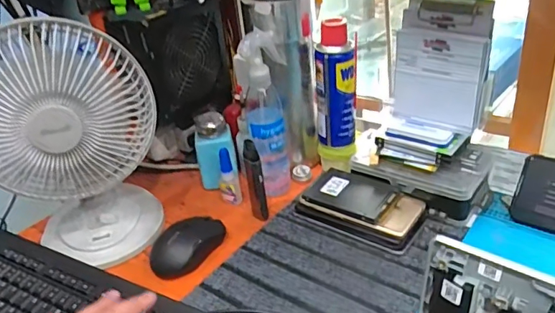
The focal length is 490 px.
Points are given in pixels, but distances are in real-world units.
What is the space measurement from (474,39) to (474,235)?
21.6 cm

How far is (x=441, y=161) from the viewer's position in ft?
1.855

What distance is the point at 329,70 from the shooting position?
60.6 cm

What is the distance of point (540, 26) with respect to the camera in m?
0.520

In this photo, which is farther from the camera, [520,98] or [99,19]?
[99,19]

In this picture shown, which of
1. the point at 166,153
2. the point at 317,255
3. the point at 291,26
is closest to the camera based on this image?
the point at 317,255

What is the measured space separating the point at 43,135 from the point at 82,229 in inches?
6.37

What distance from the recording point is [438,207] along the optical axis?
56.6cm

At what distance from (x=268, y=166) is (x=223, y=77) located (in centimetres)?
18.5

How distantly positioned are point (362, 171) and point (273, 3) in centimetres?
23.4

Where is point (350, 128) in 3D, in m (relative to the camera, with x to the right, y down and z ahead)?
(0.098, -0.038, 0.656)

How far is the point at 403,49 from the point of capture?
0.564 m

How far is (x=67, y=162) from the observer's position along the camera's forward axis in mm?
511

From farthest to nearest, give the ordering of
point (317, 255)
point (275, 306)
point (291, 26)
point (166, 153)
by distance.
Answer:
1. point (166, 153)
2. point (291, 26)
3. point (317, 255)
4. point (275, 306)

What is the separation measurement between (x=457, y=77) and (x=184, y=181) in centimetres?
39.7

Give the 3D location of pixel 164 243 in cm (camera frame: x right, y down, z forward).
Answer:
(-13.0, 9.9, 56.2)

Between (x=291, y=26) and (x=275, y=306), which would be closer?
(x=275, y=306)

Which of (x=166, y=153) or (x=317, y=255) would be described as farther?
(x=166, y=153)

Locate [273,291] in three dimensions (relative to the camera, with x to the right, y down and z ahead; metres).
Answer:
(-0.004, 0.144, 0.518)

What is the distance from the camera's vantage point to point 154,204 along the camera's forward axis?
63.8 cm

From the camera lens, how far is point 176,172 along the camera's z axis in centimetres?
73.6

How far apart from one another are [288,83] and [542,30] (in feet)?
0.989

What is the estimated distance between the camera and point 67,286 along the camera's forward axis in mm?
529
